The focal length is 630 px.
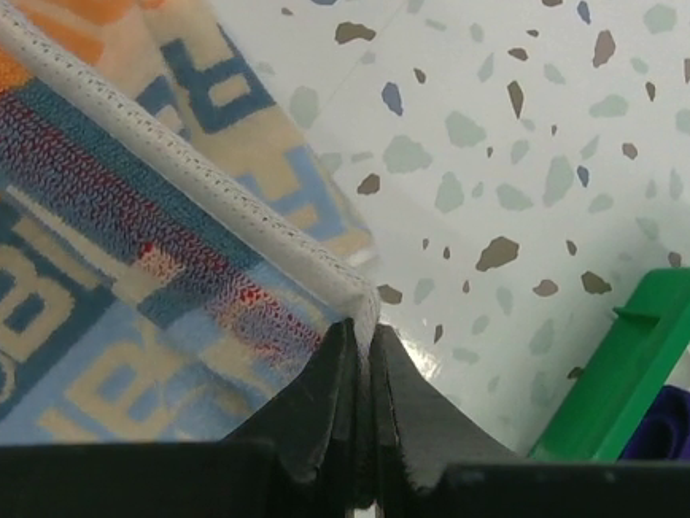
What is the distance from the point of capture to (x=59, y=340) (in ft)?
0.862

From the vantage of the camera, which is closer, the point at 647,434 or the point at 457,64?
the point at 647,434

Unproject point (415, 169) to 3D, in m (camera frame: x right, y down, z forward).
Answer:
(0.034, -0.043, 0.299)

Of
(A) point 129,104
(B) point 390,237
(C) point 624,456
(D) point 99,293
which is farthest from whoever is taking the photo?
(B) point 390,237

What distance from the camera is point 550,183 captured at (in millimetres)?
316

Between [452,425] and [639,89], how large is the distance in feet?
0.995

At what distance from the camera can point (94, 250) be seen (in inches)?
5.92

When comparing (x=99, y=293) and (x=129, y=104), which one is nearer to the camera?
(x=129, y=104)

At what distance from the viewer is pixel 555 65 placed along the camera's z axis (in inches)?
12.42

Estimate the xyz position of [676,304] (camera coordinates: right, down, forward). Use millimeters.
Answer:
(147, 20, 271)

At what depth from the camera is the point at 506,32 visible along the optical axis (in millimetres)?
309

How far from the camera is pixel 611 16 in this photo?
1.059 feet

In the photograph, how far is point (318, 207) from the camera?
27.9 cm

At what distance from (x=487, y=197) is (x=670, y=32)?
143 millimetres

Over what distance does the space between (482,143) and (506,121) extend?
0.058ft

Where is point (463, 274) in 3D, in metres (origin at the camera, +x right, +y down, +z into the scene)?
(0.058, 0.007, 0.306)

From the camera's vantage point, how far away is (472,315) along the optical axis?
0.307 meters

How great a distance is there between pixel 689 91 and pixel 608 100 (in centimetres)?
5.3

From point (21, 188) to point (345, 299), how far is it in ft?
0.257

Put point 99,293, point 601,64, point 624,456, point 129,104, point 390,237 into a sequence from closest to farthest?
point 624,456 → point 129,104 → point 99,293 → point 390,237 → point 601,64

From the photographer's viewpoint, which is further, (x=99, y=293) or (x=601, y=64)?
(x=601, y=64)

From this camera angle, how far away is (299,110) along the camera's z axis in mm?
286

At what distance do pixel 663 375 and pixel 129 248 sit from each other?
8.85 inches
